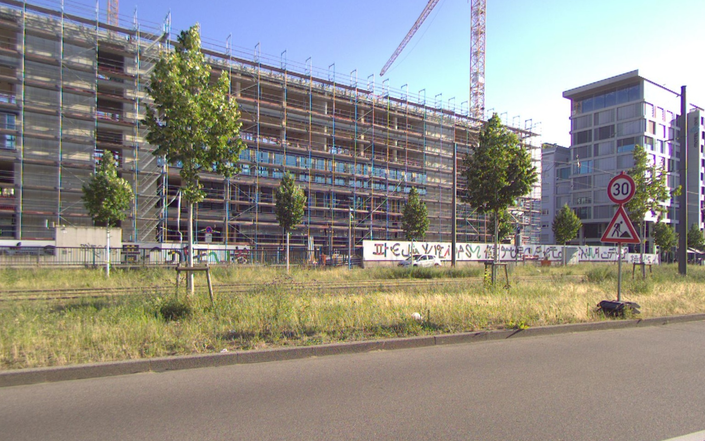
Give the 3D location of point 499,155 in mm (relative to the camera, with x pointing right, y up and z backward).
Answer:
(4848, 2050, -15344)

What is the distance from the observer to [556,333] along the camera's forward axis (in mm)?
7693

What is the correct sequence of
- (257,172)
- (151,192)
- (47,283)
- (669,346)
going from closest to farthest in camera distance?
(669,346), (47,283), (151,192), (257,172)

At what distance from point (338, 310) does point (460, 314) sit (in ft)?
7.80

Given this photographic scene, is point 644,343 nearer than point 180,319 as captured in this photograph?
Yes

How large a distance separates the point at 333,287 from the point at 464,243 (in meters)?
43.0

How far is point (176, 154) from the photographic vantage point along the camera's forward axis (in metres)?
8.92

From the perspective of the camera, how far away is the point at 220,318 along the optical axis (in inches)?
314

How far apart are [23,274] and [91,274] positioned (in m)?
3.16

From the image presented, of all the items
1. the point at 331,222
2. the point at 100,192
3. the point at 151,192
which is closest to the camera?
the point at 100,192

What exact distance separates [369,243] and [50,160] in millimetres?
30008

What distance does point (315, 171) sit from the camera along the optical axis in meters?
53.3

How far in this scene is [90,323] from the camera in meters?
7.22

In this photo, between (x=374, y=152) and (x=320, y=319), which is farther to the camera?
(x=374, y=152)

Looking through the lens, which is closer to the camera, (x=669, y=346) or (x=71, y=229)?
(x=669, y=346)

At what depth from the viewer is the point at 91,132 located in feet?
127

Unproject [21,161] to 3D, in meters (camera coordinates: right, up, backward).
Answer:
(-27.23, 4.69, -36.20)

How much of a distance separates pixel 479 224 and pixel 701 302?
59.0 meters

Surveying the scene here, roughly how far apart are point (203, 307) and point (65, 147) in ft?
122

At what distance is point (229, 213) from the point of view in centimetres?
4610

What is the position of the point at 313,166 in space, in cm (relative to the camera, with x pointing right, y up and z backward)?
(-441, 568, -5045)

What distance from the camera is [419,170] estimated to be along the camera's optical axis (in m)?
64.2

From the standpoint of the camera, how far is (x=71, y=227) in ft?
108
